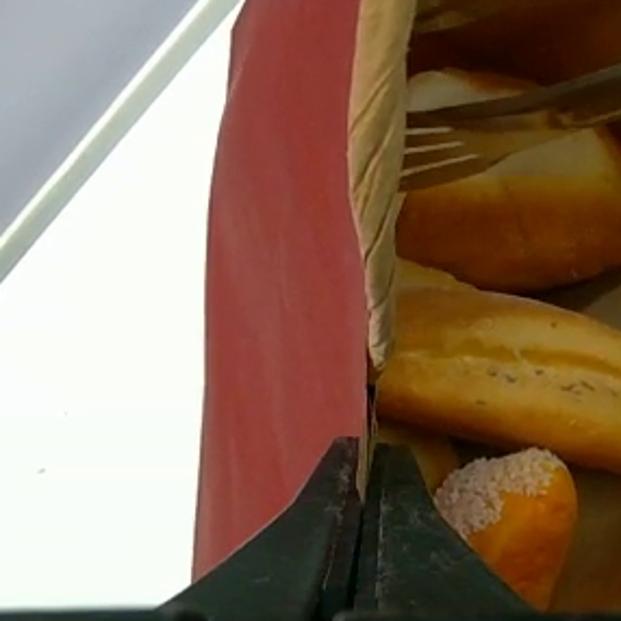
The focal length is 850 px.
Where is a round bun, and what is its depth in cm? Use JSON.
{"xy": [513, 507], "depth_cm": 28.4}
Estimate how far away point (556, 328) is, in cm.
31.2
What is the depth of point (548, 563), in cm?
28.8
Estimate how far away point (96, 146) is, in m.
0.560
